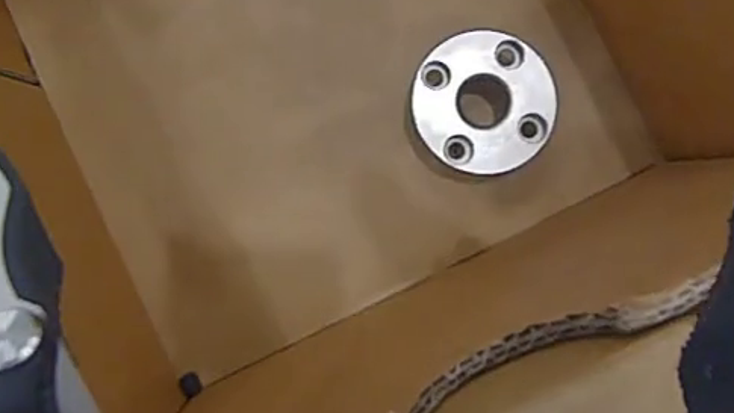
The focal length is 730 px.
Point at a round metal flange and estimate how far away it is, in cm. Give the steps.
Position in the image: (482, 91)
Edge pixels: (483, 29), (483, 176)
Size in pixels = 176 - 29 = 147 px
Physical size ≈ 5.7 cm
Distance from the camera = focal length × physical size / size in pixels = 730 × 5.7 / 147 = 28.3 cm
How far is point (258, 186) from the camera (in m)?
0.300
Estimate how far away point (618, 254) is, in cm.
19.4
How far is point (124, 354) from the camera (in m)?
0.259
